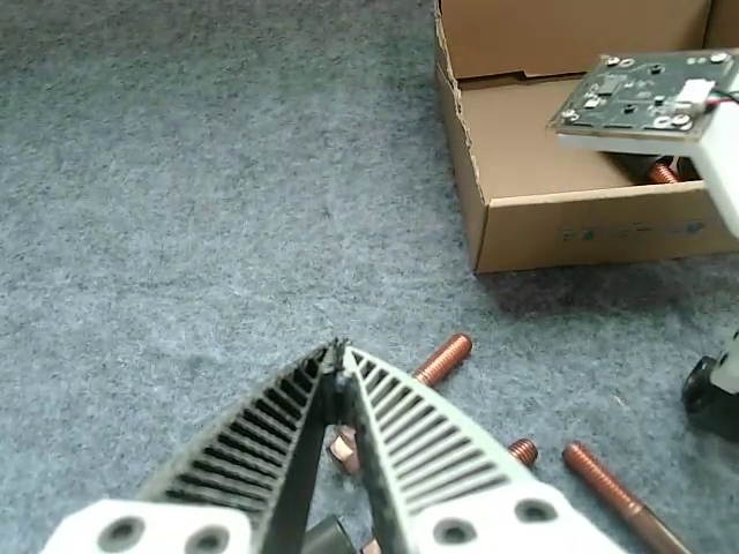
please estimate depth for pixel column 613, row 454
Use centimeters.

Around 19.9 cm.

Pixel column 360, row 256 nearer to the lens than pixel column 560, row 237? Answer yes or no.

No.

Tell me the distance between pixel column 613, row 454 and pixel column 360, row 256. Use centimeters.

Around 13.7 cm.

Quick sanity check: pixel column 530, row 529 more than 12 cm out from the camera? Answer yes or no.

No.

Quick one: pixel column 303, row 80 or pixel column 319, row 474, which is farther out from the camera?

Pixel column 303, row 80.

